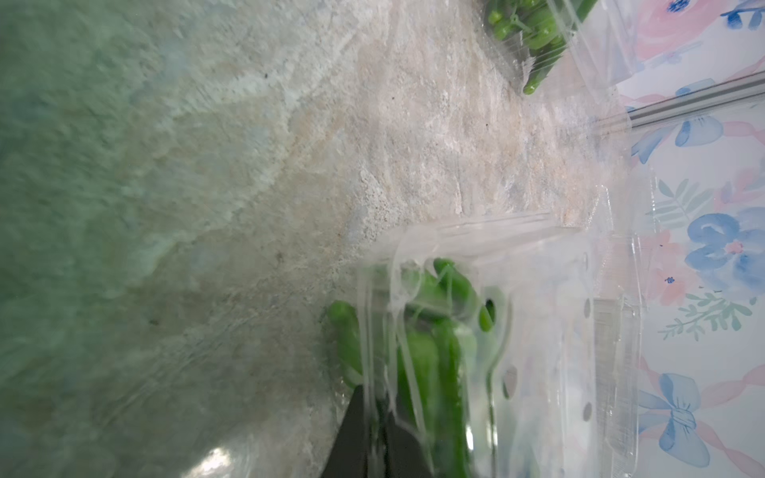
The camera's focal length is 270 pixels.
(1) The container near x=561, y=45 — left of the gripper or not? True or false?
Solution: false
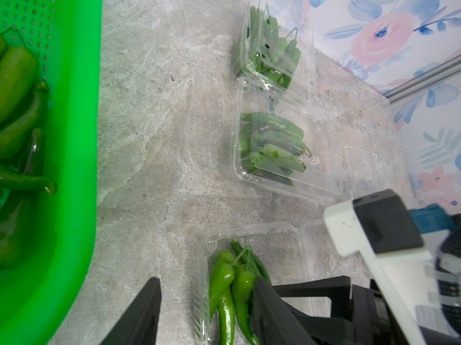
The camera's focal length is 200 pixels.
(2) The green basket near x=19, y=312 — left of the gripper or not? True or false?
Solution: true
